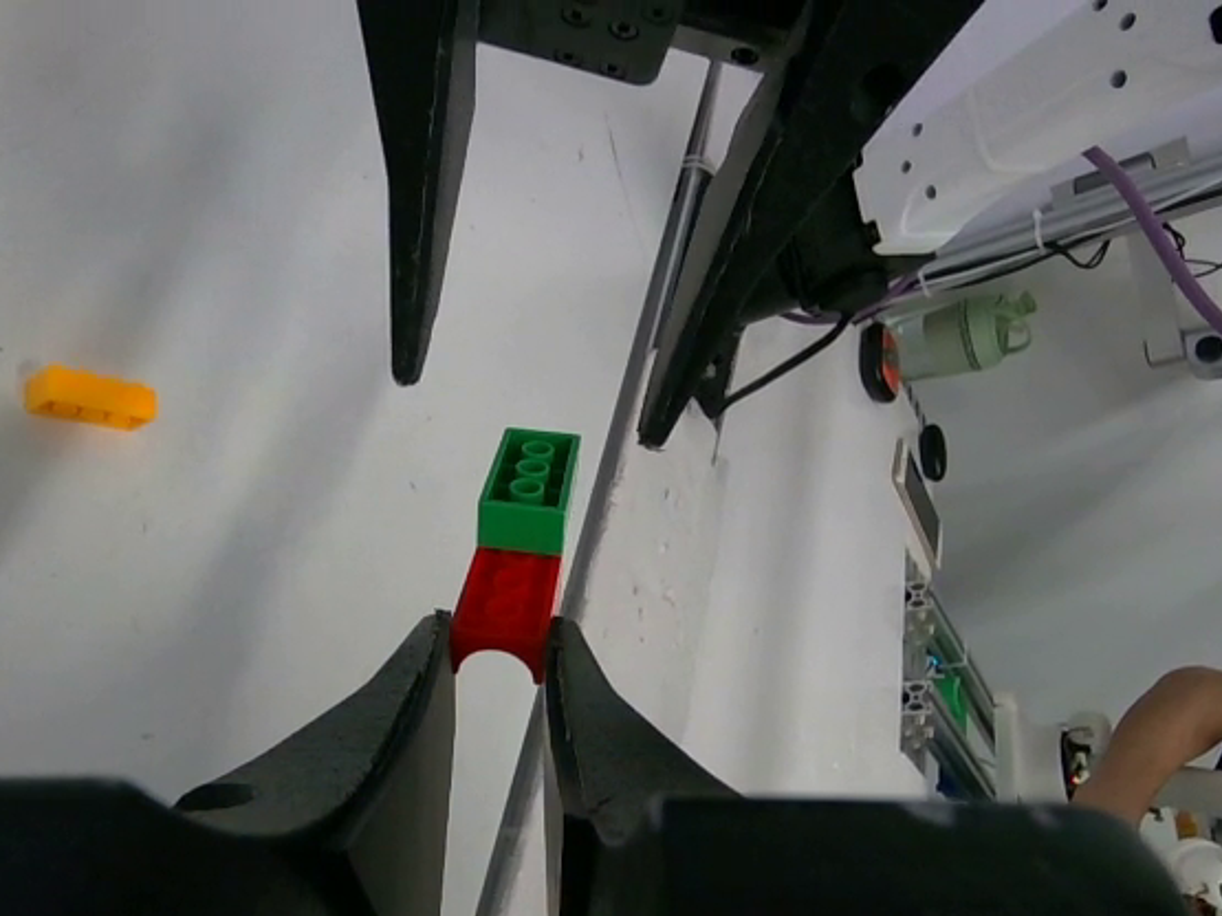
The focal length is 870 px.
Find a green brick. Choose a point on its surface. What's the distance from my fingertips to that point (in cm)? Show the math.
Where the fingertips would meet: at (500, 636), depth ≈ 14.9 cm
Green brick: at (525, 496), depth ≈ 15.6 cm
Forward = object depth − fingertip depth = 15.6 − 14.9 = 0.7 cm
Right of the fingertips ≈ 0.4 cm
Down from the fingertips ≈ -2.4 cm
Total distance = √(forward² + right² + down²) = √(0.7² + 0.4² + (-2.4)²) = 2.5 cm
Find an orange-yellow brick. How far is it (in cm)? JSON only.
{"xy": [69, 395], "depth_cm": 24.6}
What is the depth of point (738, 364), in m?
0.669
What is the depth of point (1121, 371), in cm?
105.1
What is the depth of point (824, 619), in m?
0.729
